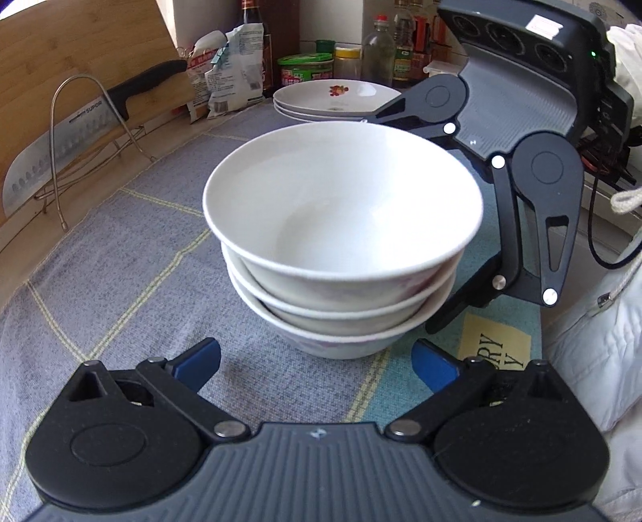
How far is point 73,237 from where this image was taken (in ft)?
0.730

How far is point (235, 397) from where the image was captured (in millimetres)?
139

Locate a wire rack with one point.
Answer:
(80, 133)

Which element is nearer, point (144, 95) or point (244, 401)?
point (244, 401)

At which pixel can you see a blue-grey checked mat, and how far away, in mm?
[133, 249], 211 mm

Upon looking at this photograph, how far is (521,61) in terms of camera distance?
9.7 centimetres

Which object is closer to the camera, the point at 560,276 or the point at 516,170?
the point at 560,276

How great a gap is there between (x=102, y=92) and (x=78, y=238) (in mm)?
172

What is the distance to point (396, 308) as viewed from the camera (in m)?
0.092

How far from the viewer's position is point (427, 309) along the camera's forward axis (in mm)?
111

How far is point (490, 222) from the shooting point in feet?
0.787

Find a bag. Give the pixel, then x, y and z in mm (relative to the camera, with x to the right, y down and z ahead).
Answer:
(229, 68), at (-143, -324, 388)

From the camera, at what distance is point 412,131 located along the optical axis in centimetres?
17.2

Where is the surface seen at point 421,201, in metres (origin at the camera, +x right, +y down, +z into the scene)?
(0.050, -0.033, 0.136)

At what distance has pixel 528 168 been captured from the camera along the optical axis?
11.6 centimetres

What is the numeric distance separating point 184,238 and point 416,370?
0.191 m

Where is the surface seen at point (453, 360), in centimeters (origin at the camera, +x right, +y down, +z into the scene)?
(5.4, 3.6, 10.7)

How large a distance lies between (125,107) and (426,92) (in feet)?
1.061

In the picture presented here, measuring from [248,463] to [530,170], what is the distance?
16.2 cm

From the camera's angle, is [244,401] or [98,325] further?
[98,325]
